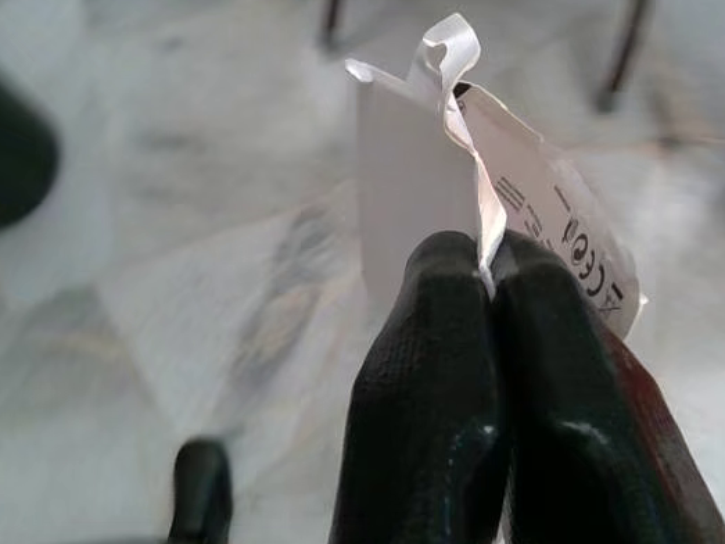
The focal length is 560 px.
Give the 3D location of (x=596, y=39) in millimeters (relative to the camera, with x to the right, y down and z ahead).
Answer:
(357, -354, 843)

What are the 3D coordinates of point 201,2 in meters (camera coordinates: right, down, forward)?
(-0.261, -0.437, 0.924)

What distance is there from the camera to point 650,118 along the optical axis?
81.7 centimetres

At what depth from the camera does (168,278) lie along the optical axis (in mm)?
829

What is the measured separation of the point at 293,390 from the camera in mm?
746

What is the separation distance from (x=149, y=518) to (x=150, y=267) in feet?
1.113

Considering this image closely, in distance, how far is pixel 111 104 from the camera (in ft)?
2.980

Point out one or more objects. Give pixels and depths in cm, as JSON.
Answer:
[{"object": "crumpled white paper slip", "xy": [481, 174], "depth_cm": 9.3}]

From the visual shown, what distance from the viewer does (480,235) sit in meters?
0.082

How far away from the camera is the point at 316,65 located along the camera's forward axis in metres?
0.875

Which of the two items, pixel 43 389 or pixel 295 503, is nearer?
pixel 295 503

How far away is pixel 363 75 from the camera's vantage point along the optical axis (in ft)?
0.430

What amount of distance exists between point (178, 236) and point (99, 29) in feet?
1.278

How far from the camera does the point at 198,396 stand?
766mm

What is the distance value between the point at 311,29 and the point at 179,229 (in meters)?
0.372

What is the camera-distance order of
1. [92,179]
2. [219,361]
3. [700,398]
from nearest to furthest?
[700,398], [219,361], [92,179]

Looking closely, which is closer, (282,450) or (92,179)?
(282,450)

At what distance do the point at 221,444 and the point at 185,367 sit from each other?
117mm
